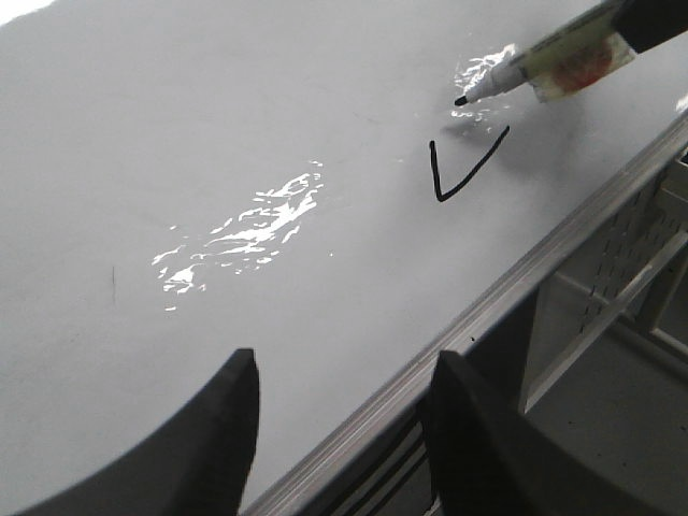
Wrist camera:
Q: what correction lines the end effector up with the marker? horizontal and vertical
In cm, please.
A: 12.0 centimetres to the right and 7.0 centimetres up to line up with the marker.
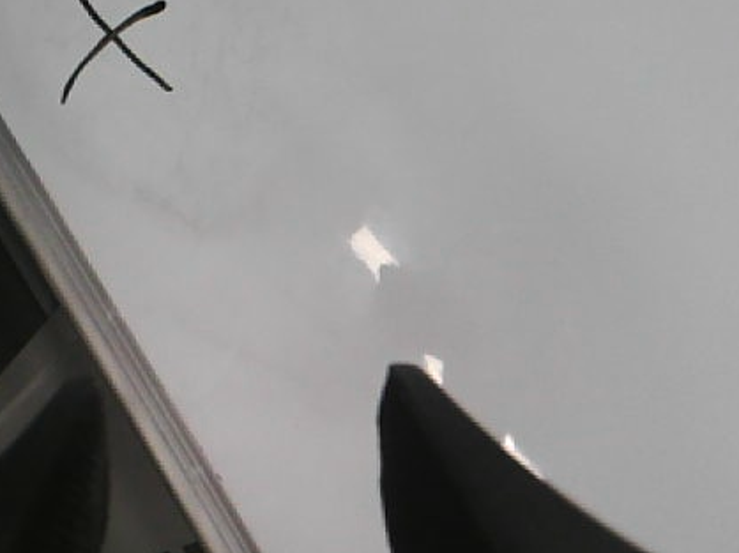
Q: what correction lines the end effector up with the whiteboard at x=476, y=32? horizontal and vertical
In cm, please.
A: 9.0 centimetres to the right and 1.4 centimetres up to line up with the whiteboard.
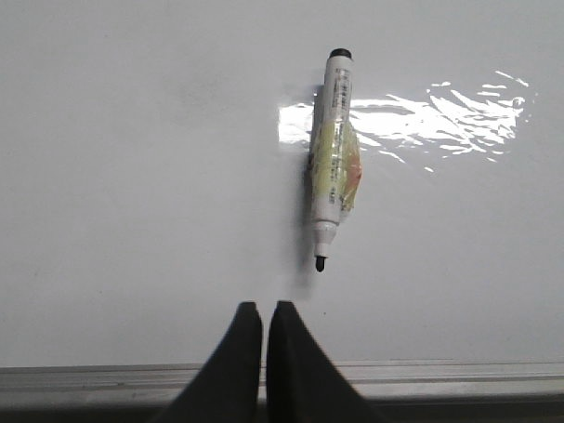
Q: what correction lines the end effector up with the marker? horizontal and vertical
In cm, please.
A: 4.0 centimetres to the right and 1.2 centimetres up to line up with the marker.
